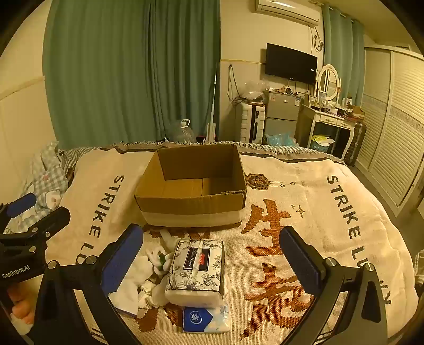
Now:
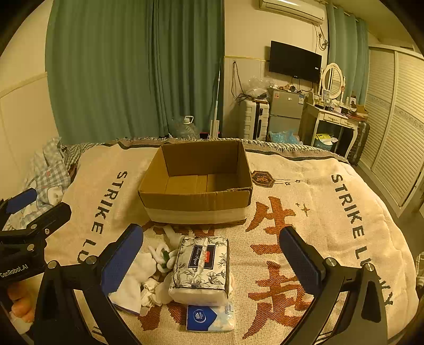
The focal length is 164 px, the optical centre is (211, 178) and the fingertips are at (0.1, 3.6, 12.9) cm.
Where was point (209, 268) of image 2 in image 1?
[204, 270]
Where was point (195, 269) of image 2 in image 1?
[190, 271]
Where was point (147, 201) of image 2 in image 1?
[143, 205]
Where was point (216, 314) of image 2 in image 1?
[212, 315]
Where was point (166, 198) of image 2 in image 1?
[162, 202]
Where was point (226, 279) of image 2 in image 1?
[221, 280]
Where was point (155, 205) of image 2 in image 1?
[151, 209]
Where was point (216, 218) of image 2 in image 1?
[211, 221]
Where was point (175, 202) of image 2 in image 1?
[170, 206]
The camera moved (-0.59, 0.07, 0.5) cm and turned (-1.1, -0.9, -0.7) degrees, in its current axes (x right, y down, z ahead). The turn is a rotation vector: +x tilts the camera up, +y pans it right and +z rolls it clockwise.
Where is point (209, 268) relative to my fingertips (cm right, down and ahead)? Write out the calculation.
Match in image 1: (204, 270)
Lens distortion: too large to triangulate
Depth ≈ 20.6 cm
Right of the camera ≈ -0.3 cm
Down from the camera ≈ 12.8 cm
From the fingertips = (right, down, depth) - fingertips = (-0.3, 12.8, 20.6) - (0.1, 3.6, 12.9) = (-0.4, 9.2, 7.7) cm
Between the fingers? no
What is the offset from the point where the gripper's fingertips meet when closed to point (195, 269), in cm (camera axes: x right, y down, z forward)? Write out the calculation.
Match in image 1: (190, 271)
Lens distortion: too large to triangulate
Depth ≈ 20.6 cm
Right of the camera ≈ -2.4 cm
Down from the camera ≈ 12.9 cm
From the fingertips = (right, down, depth) - fingertips = (-2.4, 12.9, 20.6) - (0.1, 3.6, 12.9) = (-2.5, 9.3, 7.7) cm
Between the fingers? no
